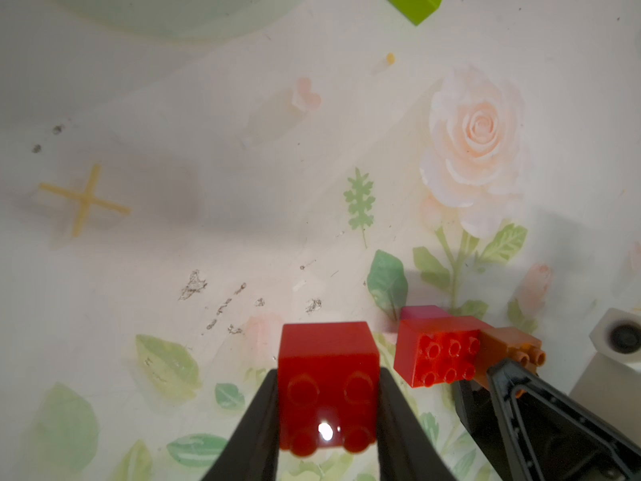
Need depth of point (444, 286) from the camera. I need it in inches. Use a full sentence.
In camera coordinates, point (444, 286) has a depth of 8.2 in.
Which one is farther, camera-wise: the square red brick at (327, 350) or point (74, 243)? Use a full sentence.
Comparing the square red brick at (327, 350) with point (74, 243), the object at greater depth is point (74, 243).
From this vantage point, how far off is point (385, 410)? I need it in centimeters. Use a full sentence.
The distance from the camera to point (385, 410) is 7.8 cm.
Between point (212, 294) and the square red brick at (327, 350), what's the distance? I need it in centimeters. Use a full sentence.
The distance separating point (212, 294) and the square red brick at (327, 350) is roughly 9.4 cm.
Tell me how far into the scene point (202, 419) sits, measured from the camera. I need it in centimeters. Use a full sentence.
From the viewpoint of this photo, point (202, 419) is 16.2 cm away.
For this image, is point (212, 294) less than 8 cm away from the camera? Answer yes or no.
No.
